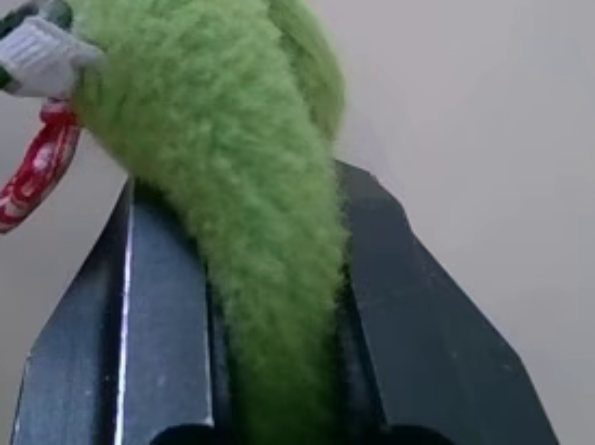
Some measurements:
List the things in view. Dark gripper jaws, fuzzy green item, white tag, red and white patterned piece
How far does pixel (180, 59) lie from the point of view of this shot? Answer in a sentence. I'd say 0.072 metres.
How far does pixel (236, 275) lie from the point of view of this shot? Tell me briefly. Depth: 0.066 metres.
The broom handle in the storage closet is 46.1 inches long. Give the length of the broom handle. 46.1 inches
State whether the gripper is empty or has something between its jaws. The gripper has a fuzzy green item between its jaws.
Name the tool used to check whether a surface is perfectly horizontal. A spirit level
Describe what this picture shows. A fuzzy bright green soft item, with a white tag and a red and white patterned piece at its left, sits between the dark jaws of a gripper against a plain pale background.
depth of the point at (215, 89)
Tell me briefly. Roughly 0.071 metres.
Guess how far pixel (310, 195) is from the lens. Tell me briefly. Looks like 0.070 metres.
